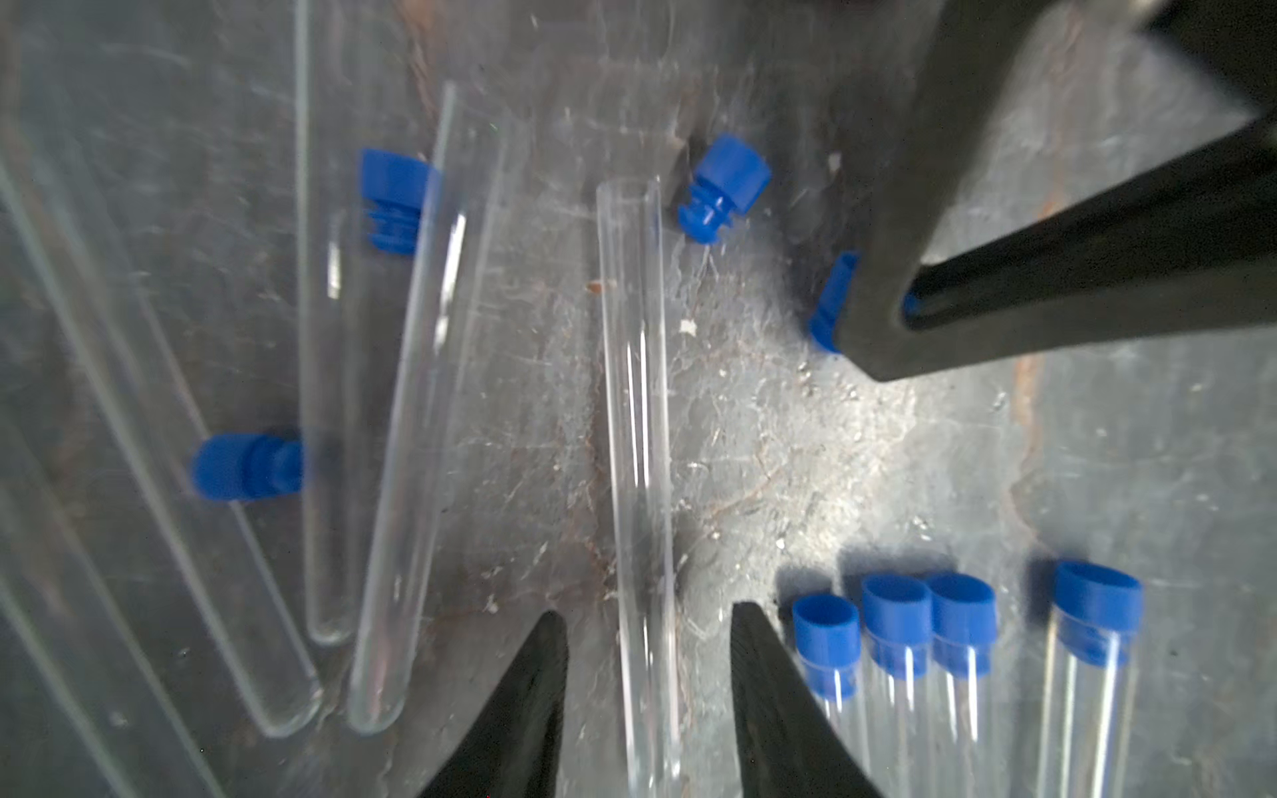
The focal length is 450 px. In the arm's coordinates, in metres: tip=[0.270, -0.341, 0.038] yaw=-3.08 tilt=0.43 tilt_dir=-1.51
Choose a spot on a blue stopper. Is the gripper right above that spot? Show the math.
Blue stopper: pixel (733, 175)
Where the gripper would land: (645, 586)
Gap right in the image ≈ 0.021 m
Gap up in the image ≈ 0.096 m
Image right, in the arm's axes = (cos(yaw), sin(yaw)) = (cos(-3.08), sin(-3.08)) = (-0.998, -0.062)
Image up, in the arm's axes = (-sin(yaw), cos(yaw)) = (0.062, -0.998)
Move = gap right * image right + gap up * image up = 0.021 * (-0.998, -0.062) + 0.096 * (0.062, -0.998) = (-0.015, -0.097) m
Target = tip + move = (0.270, -0.341) + (-0.015, -0.097) = (0.255, -0.438) m
Length of the move = sqrt((-0.015)^2 + (-0.097)^2) = 0.098 m
Lined up (within 0.02 m)? 0.098 >= 0.02, so no
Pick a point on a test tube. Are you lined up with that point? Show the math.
Test tube: pixel (1097, 610)
Where the gripper would land: (645, 586)
Gap right in the image ≈ 0.108 m
Gap up in the image ≈ -0.001 m
Image right, in the arm's axes = (cos(yaw), sin(yaw)) = (cos(-3.08), sin(-3.08)) = (-0.998, -0.062)
Image up, in the arm's axes = (-sin(yaw), cos(yaw)) = (0.062, -0.998)
Move = gap right * image right + gap up * image up = 0.108 * (-0.998, -0.062) + (-0.001) * (0.062, -0.998) = (-0.108, -0.006) m
Target = tip + move = (0.270, -0.341) + (-0.108, -0.006) = (0.162, -0.347) m
Length of the move = sqrt((-0.108)^2 + (-0.006)^2) = 0.108 m
Lined up (within 0.02 m)? 0.108 >= 0.02, so no
